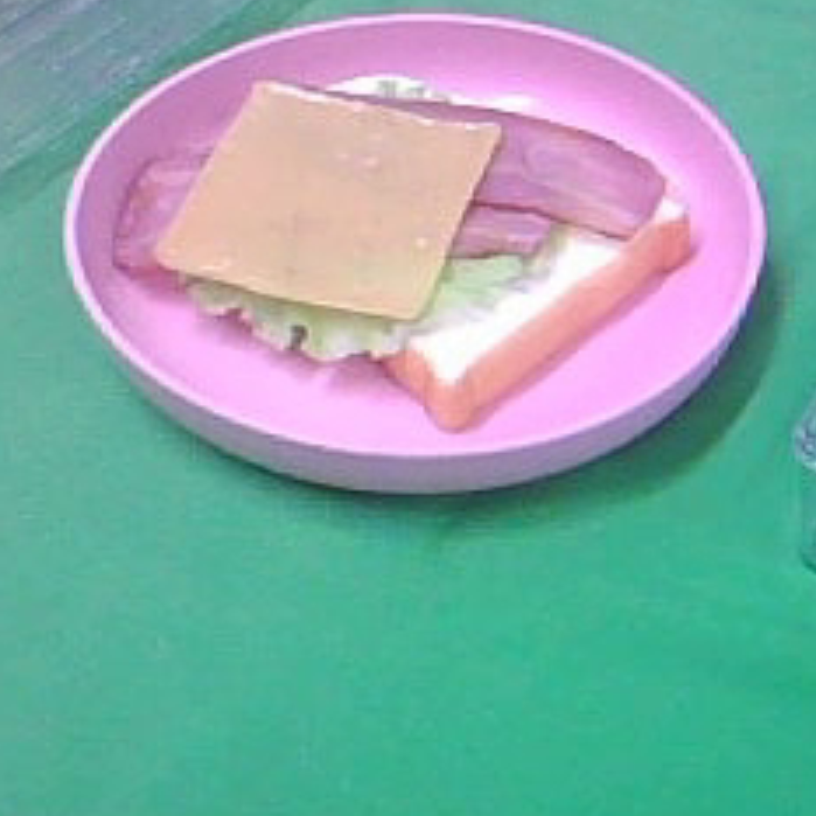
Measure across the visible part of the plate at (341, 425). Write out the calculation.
Real span ≈ 19.7 cm
Edges: (68, 253), (761, 253)
Span in the image = 761 − 68 = 693 px
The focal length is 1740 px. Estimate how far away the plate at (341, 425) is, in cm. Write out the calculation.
Depth = focal length × real span / span in the image = 1740 × 19.7 / 693 = 49.5 cm
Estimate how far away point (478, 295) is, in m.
0.495
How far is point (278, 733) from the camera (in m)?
0.427
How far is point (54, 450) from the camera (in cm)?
48.5
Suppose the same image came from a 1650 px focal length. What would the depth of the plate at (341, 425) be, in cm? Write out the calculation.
Depth = focal length × real span / span in the image = 1650 × 19.7 / 693 = 46.9 cm
